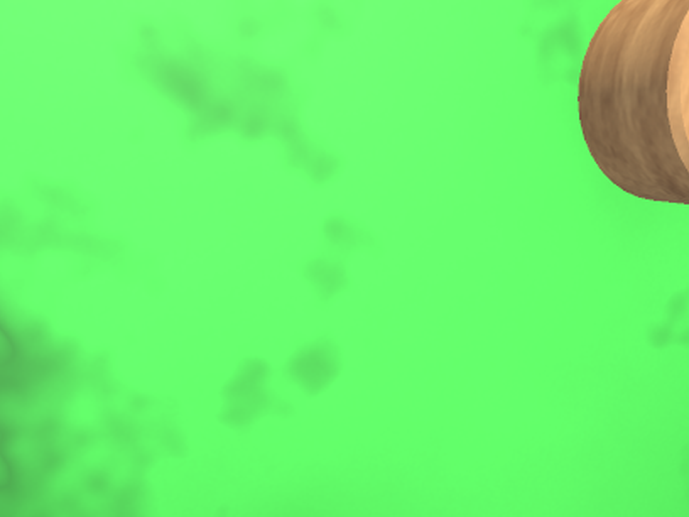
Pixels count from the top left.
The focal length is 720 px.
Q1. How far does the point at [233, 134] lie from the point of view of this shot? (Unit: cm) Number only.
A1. 10.1

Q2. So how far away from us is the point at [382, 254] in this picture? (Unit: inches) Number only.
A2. 4.3

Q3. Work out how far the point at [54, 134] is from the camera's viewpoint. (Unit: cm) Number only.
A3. 9.4

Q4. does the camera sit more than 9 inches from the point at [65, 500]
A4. no

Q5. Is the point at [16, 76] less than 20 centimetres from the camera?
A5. yes

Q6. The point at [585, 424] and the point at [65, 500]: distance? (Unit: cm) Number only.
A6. 8.6

